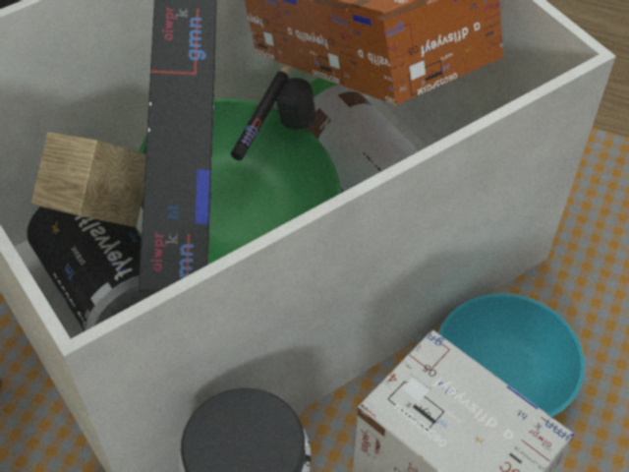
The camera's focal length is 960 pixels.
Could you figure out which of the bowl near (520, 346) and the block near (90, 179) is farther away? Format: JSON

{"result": "bowl"}

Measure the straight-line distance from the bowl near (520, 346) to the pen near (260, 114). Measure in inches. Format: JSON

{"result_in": 10}

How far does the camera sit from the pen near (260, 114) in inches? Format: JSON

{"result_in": 27}

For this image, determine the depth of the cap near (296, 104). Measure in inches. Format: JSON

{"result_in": 28}

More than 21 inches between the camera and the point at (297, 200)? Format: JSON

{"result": true}

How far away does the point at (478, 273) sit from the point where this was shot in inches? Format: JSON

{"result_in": 28}

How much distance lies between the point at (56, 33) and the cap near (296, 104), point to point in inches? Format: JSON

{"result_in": 7}

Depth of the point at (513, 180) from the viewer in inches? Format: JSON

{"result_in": 25}

